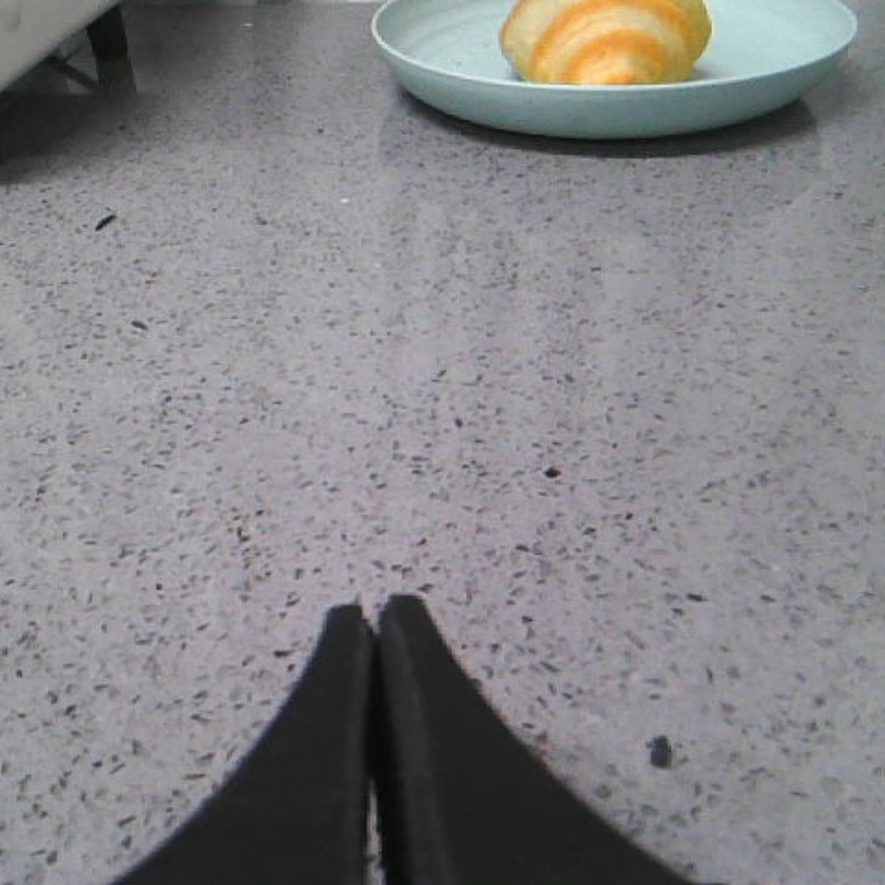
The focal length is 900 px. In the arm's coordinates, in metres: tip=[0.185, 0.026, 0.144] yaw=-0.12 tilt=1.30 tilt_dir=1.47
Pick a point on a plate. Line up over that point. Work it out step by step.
Plate: pixel (771, 47)
Spot straight below the gripper: (402, 832)
Offset right in the image ~ 0.179 m
Offset up in the image ~ 0.346 m
Image right, in the arm's axes = (cos(yaw), sin(yaw)) = (cos(-0.12), sin(-0.12)) = (0.993, -0.120)
Image up, in the arm's axes = (-sin(yaw), cos(yaw)) = (0.120, 0.993)
Move = offset right * image right + offset up * image up = 0.179 * (0.993, -0.120) + 0.346 * (0.120, 0.993) = (0.219, 0.322) m
Goal = tip + move = (0.185, 0.026) + (0.219, 0.322) = (0.404, 0.348) m
Distance to move = sqrt(0.219**2 + 0.322**2) = 0.389 m
Lined up to begin with (within 0.02 m)? 0.389 >= 0.02, so no
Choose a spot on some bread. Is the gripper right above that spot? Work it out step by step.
Bread: pixel (559, 41)
Spot straight below the gripper: (402, 832)
Offset right in the image ~ 0.075 m
Offset up in the image ~ 0.302 m
Image right, in the arm's axes = (cos(yaw), sin(yaw)) = (cos(-0.12), sin(-0.12)) = (0.993, -0.120)
Image up, in the arm's axes = (-sin(yaw), cos(yaw)) = (0.120, 0.993)
Move = offset right * image right + offset up * image up = 0.075 * (0.993, -0.120) + 0.302 * (0.120, 0.993) = (0.111, 0.291) m
Goal = tip + move = (0.185, 0.026) + (0.111, 0.291) = (0.296, 0.317) m
Distance to move = sqrt(0.111**2 + 0.291**2) = 0.311 m
Lined up (within 0.02 m)? 0.311 >= 0.02, so no
